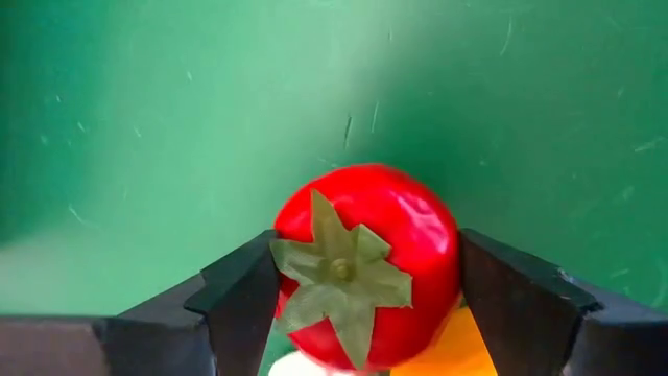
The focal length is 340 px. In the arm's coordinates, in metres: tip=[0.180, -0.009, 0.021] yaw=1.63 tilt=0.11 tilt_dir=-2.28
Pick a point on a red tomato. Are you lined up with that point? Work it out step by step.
Red tomato: pixel (364, 260)
Spot straight below the gripper: (367, 250)
Error right in the picture: about -0.001 m
Error up in the picture: about 0.006 m (as if seen from straight overhead; perspective puts the point's pixel below the landing spot)
Picture right, in the arm's axes = (cos(yaw), sin(yaw)) = (cos(1.63), sin(1.63)) = (-0.059, 0.998)
Picture up, in the arm's axes = (-sin(yaw), cos(yaw)) = (-0.998, -0.059)
Move = error right * picture right + error up * picture up = -0.001 * (-0.059, 0.998) + 0.006 * (-0.998, -0.059) = (-0.006, -0.001) m
New position = tip + move = (0.180, -0.009) + (-0.006, -0.001) = (0.174, -0.010) m
Length of the move = sqrt((-0.006)^2 + (-0.001)^2) = 0.006 m
Lined up (within 0.02 m)? 0.006 < 0.02, so yes
